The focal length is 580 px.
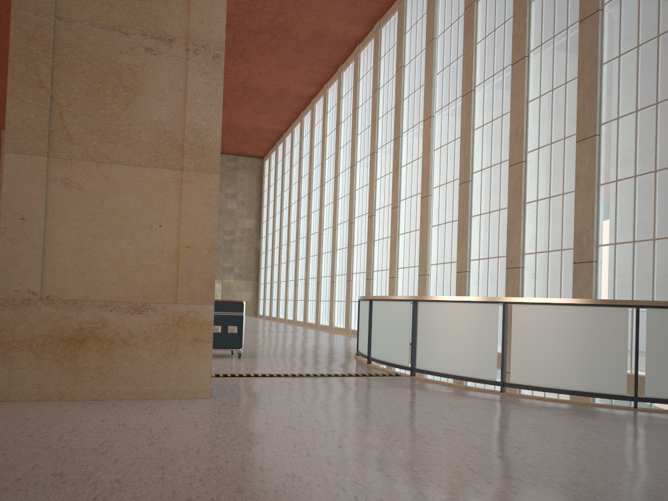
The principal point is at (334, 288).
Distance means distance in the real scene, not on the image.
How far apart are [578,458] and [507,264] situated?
557 inches

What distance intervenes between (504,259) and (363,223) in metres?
14.3

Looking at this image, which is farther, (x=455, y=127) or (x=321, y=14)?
(x=321, y=14)

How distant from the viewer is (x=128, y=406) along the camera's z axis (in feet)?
26.6

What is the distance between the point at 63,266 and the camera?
8428mm

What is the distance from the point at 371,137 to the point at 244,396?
25.5 metres

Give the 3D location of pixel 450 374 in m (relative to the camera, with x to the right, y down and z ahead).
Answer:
(2.32, 1.72, 11.50)

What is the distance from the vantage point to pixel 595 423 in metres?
8.08

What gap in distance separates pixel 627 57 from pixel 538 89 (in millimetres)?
3673

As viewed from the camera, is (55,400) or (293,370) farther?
(293,370)

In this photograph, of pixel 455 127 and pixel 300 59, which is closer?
pixel 455 127

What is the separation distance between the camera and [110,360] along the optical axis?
8.58 meters

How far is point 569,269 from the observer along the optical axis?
1690 centimetres

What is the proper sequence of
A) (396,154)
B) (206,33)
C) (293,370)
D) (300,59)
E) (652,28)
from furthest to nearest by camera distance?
(300,59) > (396,154) > (652,28) > (293,370) > (206,33)

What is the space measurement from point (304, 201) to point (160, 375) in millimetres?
38690

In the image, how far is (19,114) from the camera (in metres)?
8.25

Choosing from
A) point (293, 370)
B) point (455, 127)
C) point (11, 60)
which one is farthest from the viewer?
point (455, 127)

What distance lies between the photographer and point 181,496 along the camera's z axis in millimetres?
4486

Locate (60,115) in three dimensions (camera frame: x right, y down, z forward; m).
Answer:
(-3.99, -2.53, 8.45)

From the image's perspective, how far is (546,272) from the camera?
17.9 metres

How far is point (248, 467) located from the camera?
17.5 feet

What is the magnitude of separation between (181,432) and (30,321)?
326 centimetres

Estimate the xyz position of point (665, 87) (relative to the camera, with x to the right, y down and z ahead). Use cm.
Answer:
(804, -486, 1398)
